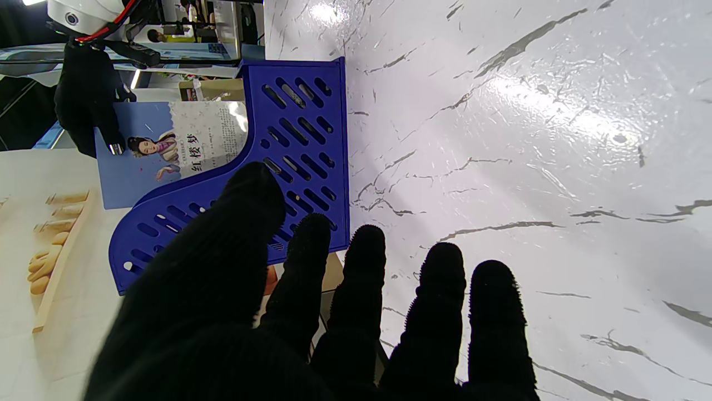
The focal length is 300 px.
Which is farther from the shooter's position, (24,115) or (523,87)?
(24,115)

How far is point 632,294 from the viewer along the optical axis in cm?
14.0

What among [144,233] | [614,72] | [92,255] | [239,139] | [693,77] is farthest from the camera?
[92,255]

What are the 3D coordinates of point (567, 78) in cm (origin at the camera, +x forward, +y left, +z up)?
(15.3, -11.4, 6.7)

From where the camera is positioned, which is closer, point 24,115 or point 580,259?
point 580,259

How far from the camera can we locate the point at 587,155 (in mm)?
150

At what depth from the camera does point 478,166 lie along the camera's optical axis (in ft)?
0.703

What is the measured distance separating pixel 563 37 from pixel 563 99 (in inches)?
1.21

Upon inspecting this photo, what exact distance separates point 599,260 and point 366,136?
10.33 inches

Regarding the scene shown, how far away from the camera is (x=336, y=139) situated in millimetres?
411

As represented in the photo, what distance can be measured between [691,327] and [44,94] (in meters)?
6.229

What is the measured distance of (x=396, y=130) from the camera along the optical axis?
0.996 feet

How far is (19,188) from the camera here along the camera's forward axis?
0.837 meters

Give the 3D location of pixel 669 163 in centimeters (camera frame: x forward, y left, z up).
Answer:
(12.2, -13.3, 1.9)

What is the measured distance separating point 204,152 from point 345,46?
0.260 metres

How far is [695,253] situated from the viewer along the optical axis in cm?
11.8

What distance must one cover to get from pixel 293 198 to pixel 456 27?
275 mm

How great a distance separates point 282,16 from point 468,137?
0.581m

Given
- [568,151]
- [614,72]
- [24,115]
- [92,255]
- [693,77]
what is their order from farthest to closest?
[24,115] → [92,255] → [568,151] → [614,72] → [693,77]

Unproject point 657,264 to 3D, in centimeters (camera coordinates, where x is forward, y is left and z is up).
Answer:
(13.0, -13.7, -2.4)

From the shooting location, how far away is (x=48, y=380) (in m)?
0.468

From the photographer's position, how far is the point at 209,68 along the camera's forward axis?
153.3 cm

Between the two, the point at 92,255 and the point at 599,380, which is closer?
the point at 599,380
